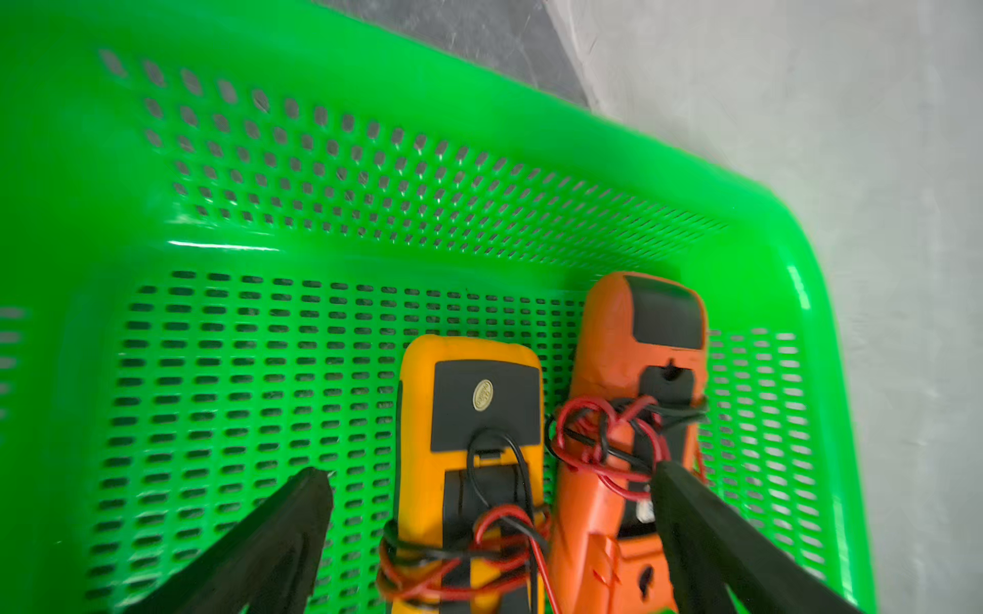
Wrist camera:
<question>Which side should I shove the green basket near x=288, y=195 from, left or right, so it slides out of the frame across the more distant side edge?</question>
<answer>left</answer>
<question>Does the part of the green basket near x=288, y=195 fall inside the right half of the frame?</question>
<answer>no</answer>
